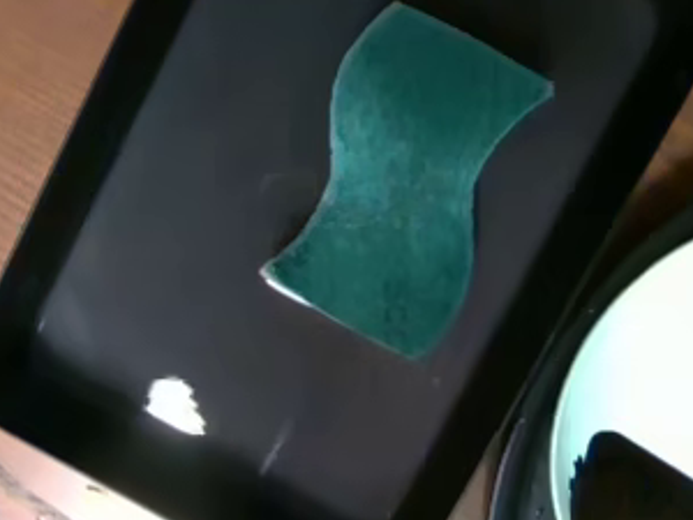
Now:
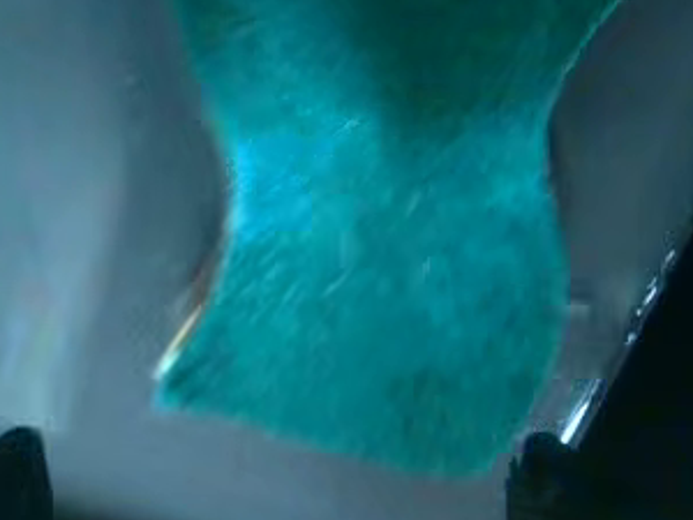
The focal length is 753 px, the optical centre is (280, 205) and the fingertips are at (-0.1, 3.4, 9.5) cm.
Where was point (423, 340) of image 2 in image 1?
[407, 262]
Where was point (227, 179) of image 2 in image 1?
[332, 173]
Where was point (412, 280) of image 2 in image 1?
[408, 228]
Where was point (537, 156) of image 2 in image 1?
[469, 194]
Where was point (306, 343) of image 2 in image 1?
[349, 252]
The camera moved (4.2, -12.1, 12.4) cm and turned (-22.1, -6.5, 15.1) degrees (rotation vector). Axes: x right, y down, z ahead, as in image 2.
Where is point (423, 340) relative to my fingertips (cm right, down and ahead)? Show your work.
Match in image 1: (407, 262)
Lens distortion: small
Corrected for the turn = (407, 262) rotated by (22.1, 6.5, -15.1) degrees = (478, -87)
Shift in y = -87 - 340 = -427 px
Pixels from centre = -87 - 205 = -292 px
Depth = (focal length · move down - pixels from centre · move ahead) / shift = (753 · (-12.1) - (-292) · 12.4) / (-427) = (-9111.3 - (-3620.8)) / (-427) = -5490.5 / (-427) = 12.9 cm
Right of the camera = (x - centre x) · depth / focal length = (423 - 280) · 12.9 / 753 = 2.4 cm
Down from the camera = (y - centre y) · depth / focal length = (340 - 205) · 12.9 / 753 = 2.3 cm
Offset = (right, down, depth) - fingertips = (2.4, 2.3, 12.9) - (-0.1, 3.4, 9.5) = (2.5, -1.1, 3.4) cm
If I closed now, would that point be between the fingertips? no
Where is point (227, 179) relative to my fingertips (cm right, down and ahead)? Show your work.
Match in image 1: (332, 173)
Lens distortion: small
Corrected for the turn = (332, 173) rotated by (22.1, 6.5, -15.1) degrees = (376, -165)
Shift in y = -165 - 179 = -344 px
Pixels from centre = -165 - 205 = -370 px
Depth = (focal length · move down - pixels from centre · move ahead) / shift = (753 · (-12.1) - (-370) · 12.4) / (-344) = (-9111.3 - (-4588)) / (-344) = -4523.3 / (-344) = 13.1 cm
Right of the camera = (x - centre x) · depth / focal length = (227 - 280) · 13.1 / 753 = -0.9 cm
Down from the camera = (y - centre y) · depth / focal length = (179 - 205) · 13.1 / 753 = -0.5 cm
Offset = (right, down, depth) - fingertips = (-0.9, -0.5, 13.1) - (-0.1, 3.4, 9.5) = (-0.8, -3.9, 3.6) cm
If I closed now, would that point be between the fingertips? no
